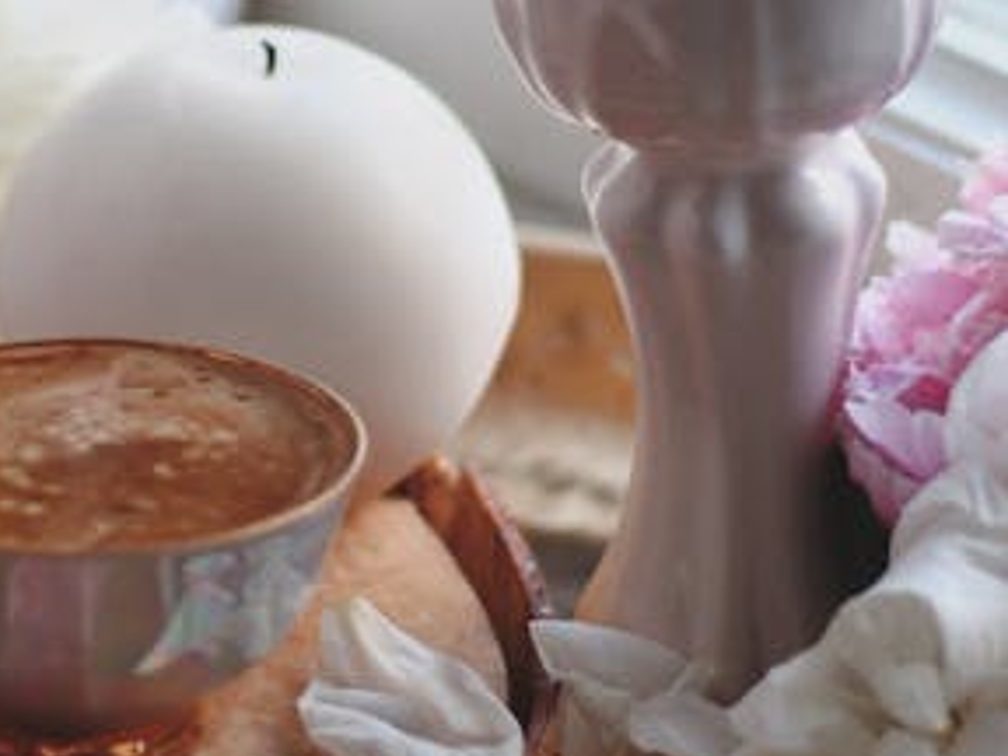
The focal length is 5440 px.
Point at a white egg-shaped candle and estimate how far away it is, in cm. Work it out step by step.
Pixel: (271, 229)
Endpoints: (26, 159), (516, 299)
Apparent size = sqrt((516 - 26)^2 + (299 - 159)^2) = 510 px
Physical size ≈ 8.0 cm
Distance from the camera = focal length * physical size / apparent size = 5440 * 8.0 / 510 = 85.3 cm
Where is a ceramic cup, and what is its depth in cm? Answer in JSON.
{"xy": [89, 530], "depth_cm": 76.8}
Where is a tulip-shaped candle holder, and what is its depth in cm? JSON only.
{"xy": [722, 148], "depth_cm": 78.7}
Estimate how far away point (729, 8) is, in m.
0.765
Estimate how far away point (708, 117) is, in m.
0.776
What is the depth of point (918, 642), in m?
0.740
